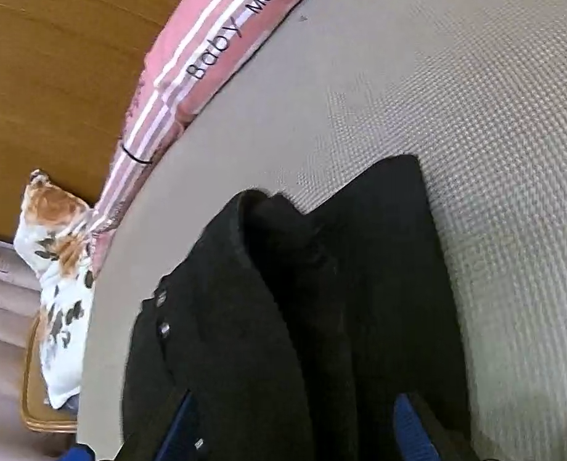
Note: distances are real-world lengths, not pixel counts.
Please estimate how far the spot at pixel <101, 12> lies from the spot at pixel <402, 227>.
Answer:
That's roughly 25.1 inches.
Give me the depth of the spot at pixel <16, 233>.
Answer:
38.8 inches, roughly.
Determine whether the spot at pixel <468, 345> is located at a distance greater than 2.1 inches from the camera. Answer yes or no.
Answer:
yes
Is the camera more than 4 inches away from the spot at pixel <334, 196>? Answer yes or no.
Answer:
yes
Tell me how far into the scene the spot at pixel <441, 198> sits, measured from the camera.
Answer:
Depth: 5.9 inches.
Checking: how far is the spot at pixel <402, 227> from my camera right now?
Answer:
I'd estimate 6.0 inches.
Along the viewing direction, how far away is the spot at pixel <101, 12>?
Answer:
20.4 inches, roughly.
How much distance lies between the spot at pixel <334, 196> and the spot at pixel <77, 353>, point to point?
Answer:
I'd say 33.4 inches.
